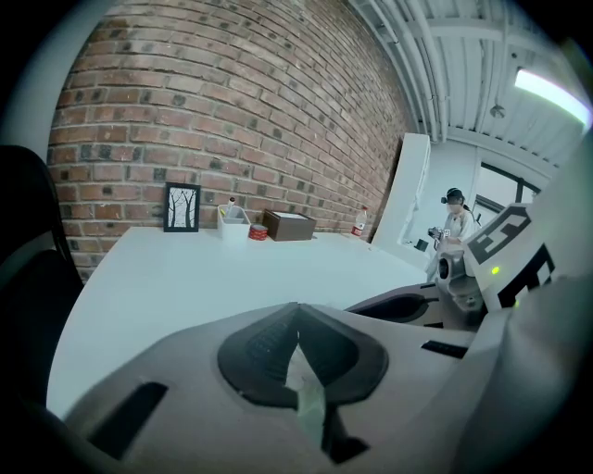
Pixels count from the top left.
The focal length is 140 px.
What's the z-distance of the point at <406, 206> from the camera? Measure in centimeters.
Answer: The camera is 110.4 cm from the point at <406, 206>.
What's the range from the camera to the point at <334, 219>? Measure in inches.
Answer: Roughly 35.4 in from the viewpoint.
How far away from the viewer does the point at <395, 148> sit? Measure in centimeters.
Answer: I'd say 111.6 cm.
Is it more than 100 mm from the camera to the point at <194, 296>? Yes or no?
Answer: yes
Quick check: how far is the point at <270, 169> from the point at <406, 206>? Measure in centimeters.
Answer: Best guess: 127.7 cm.
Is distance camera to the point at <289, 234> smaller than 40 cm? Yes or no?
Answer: no
